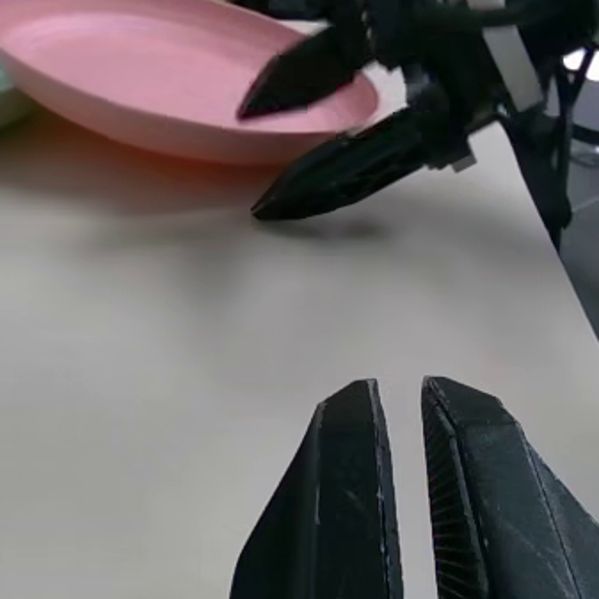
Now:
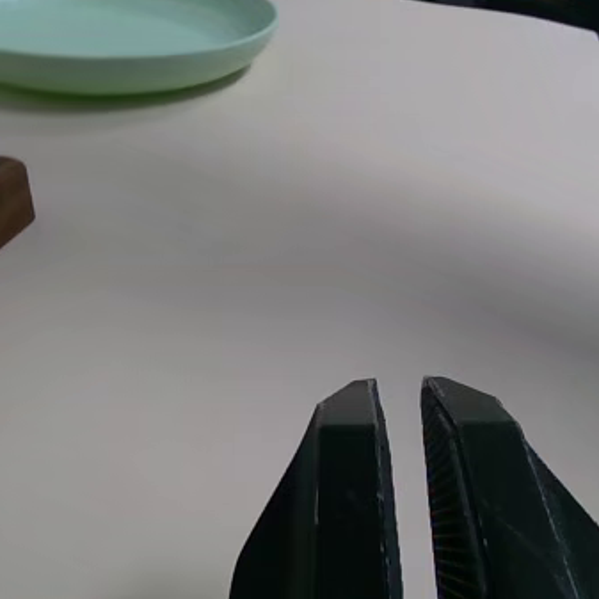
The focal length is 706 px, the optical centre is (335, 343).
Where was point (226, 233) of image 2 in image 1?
[12, 318]
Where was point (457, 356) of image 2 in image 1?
[271, 433]
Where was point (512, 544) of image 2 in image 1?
on the gripper
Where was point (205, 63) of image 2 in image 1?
out of view
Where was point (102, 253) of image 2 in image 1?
out of view
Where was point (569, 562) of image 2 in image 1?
on the gripper
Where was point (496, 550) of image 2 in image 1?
on the gripper
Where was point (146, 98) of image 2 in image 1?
out of view
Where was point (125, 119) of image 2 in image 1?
out of view
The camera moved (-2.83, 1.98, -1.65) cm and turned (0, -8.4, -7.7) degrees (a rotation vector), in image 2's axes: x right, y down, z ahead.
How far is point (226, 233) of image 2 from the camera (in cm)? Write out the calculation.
In image 1: (12, 318)
Lens distortion: small
Without the rotation = (12, 318) rotated by (0, 8.4, 7.7) degrees = (136, 285)
Shift in x = 136 - 226 = -90 px
Pixels from centre = 136 - 335 = -199 px
Depth = (focal length * move right - pixels from centre * move ahead) / shift = (706 * (-2.83) - (-199) * (-1.65)) / (-90) = (-1997.98 - 328.35) / (-90) = -2326.33 / (-90) = 25.8 cm
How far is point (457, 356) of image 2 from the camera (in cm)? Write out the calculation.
In image 1: (271, 433)
Lens distortion: small
Without the rotation = (271, 433) rotated by (0, 8.4, 7.7) degrees = (363, 430)
Shift in x = 363 - 457 = -94 px
Pixels from centre = 363 - 335 = 28 px
Depth = (focal length * move right - pixels from centre * move ahead) / shift = (706 * (-2.83) - 28 * (-1.65)) / (-94) = (-1997.98 - (-46.2)) / (-94) = -1951.78 / (-94) = 20.8 cm
